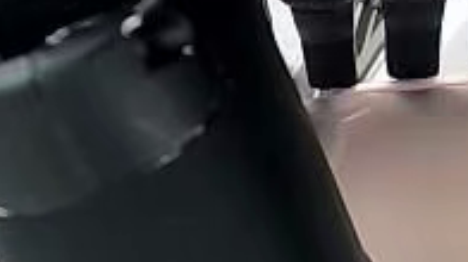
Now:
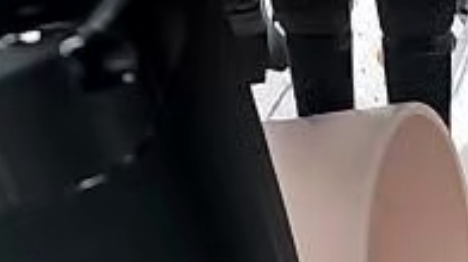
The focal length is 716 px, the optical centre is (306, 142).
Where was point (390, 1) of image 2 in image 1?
on the gripper
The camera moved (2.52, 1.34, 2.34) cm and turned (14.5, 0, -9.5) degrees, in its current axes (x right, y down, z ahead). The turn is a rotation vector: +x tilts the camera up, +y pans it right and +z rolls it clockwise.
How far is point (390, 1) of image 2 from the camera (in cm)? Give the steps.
Same point in image 1: it moves with the camera, so can't triangulate
Depth ~ 14.5 cm
